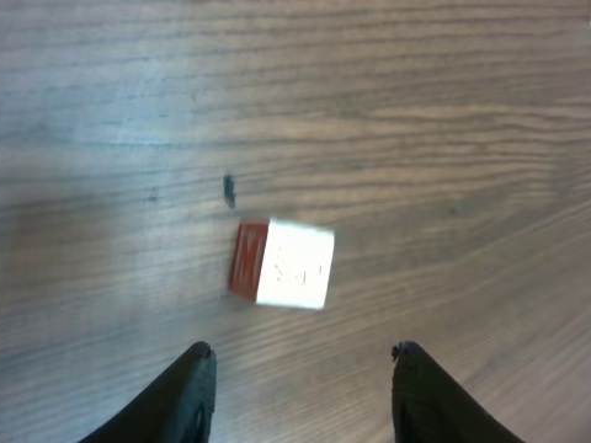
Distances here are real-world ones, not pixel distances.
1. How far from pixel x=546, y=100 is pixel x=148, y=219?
27.9 centimetres
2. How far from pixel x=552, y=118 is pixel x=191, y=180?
26.2 centimetres
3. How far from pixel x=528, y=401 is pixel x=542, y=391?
1.6 centimetres
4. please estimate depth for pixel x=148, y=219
15.7 centimetres
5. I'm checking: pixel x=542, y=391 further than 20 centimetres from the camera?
Yes
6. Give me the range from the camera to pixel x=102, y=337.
15.0 centimetres
